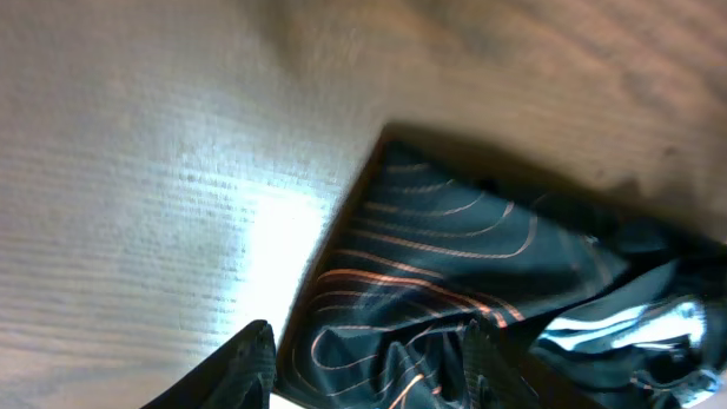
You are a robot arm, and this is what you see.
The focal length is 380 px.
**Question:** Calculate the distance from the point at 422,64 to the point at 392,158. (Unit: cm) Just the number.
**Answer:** 4.0

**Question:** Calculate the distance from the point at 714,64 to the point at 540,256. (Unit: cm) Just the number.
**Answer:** 12.9

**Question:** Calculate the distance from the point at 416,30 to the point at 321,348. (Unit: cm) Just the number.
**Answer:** 14.2

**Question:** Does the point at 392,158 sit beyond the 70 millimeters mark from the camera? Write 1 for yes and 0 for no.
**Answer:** 1

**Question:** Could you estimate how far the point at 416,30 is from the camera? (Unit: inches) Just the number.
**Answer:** 5.9

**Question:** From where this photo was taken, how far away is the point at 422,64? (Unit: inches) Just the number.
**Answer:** 6.1

